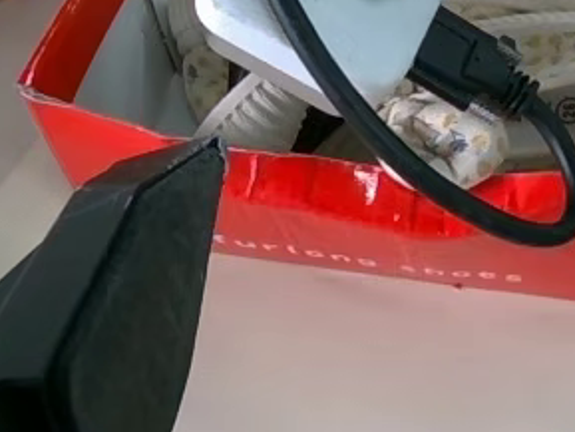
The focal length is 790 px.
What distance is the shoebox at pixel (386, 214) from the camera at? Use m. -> Around 0.228 metres
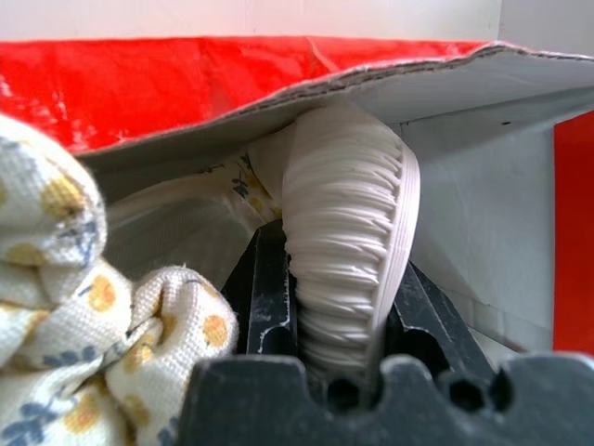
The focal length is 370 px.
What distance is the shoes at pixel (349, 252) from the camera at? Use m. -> Around 0.060 metres
